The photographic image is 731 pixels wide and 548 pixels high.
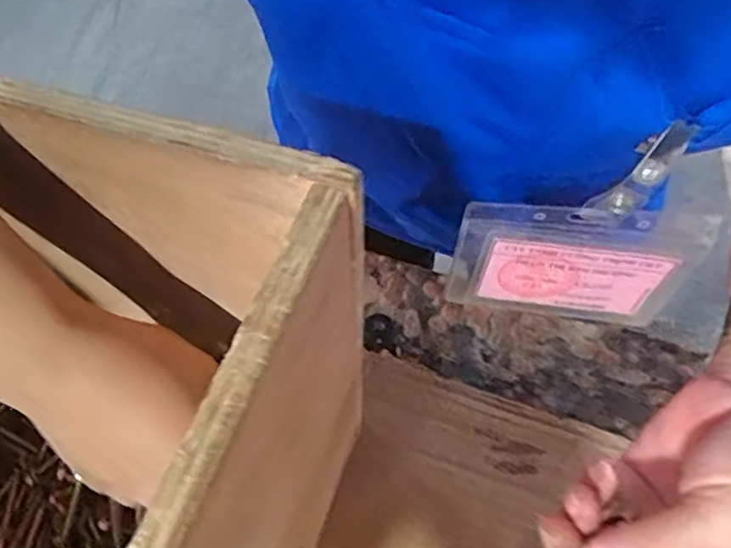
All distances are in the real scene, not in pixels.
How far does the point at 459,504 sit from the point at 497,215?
0.19 m

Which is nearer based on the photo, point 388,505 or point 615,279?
point 615,279

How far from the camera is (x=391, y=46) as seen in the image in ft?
0.83

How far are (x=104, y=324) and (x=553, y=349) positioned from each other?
0.984ft

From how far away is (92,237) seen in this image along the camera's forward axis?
321 mm

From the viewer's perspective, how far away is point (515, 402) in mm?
423

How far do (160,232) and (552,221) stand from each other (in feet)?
0.54

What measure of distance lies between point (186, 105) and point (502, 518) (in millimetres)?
1721

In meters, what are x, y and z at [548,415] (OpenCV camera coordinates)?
(0.112, 0.088, 0.420)

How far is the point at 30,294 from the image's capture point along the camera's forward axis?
220 mm

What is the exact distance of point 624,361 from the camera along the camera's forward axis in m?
0.44

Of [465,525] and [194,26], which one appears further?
[194,26]

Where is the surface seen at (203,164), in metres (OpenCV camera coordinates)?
(-0.054, -0.036, 0.213)

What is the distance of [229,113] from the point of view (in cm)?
183.6

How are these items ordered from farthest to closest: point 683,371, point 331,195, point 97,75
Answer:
1. point 97,75
2. point 683,371
3. point 331,195

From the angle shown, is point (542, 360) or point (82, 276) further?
point (542, 360)

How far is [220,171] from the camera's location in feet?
0.70

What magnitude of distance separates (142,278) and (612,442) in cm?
29.4

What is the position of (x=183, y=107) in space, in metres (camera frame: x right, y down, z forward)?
(-0.527, -0.481, 1.849)

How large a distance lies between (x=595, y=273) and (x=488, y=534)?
16.4 cm

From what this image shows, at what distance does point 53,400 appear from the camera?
235 millimetres

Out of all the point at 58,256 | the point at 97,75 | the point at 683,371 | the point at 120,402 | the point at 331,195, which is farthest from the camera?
the point at 97,75

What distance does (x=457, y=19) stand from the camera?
0.24 metres
